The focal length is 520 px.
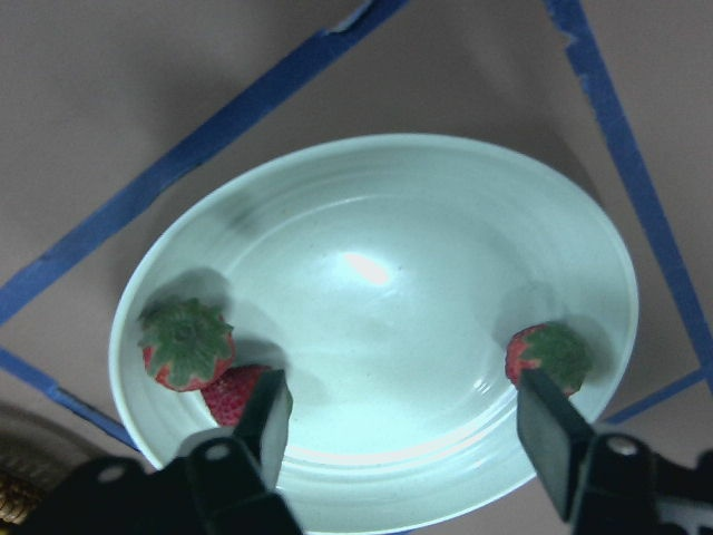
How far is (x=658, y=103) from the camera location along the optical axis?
0.600 ft

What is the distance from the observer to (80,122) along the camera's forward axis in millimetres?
159

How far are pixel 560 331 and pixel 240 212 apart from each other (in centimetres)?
13.2

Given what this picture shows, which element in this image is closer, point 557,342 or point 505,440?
point 557,342

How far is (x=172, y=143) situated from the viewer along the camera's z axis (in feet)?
0.545

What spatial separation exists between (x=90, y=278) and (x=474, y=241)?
0.141 metres

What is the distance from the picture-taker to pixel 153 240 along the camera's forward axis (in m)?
0.183

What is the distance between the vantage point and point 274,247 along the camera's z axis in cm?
18.3

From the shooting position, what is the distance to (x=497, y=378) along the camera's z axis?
0.237 meters

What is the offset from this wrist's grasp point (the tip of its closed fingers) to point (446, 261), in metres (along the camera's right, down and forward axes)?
(0.020, -0.040, 0.041)

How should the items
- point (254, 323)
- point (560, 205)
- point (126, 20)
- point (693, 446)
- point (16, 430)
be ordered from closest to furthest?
point (126, 20), point (560, 205), point (254, 323), point (16, 430), point (693, 446)

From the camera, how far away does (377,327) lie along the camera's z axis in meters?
0.213

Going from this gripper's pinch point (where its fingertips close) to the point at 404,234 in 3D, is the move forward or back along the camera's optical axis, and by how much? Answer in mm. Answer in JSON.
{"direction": "forward", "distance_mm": 31}

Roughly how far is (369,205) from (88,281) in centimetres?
10.5

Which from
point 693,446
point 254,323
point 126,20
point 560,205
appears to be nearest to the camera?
point 126,20

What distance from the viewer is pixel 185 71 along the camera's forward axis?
0.155m

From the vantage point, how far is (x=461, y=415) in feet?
0.809

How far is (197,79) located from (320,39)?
3.9cm

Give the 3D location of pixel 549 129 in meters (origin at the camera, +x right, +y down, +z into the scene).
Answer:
(0.065, -0.048, 0.182)

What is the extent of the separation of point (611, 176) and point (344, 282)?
0.108 m

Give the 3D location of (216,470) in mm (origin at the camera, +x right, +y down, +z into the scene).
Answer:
(-28, 39, 99)

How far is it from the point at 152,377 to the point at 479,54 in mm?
157

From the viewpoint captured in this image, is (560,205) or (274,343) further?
(274,343)

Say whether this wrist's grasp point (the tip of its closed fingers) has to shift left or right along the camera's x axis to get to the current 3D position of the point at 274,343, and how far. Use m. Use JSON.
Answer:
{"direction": "left", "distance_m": 0.048}

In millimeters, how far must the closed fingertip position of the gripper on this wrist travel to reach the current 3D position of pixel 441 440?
107

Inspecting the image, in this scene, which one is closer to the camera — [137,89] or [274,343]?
[137,89]

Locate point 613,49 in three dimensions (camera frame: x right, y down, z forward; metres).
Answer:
(0.081, -0.071, 0.170)
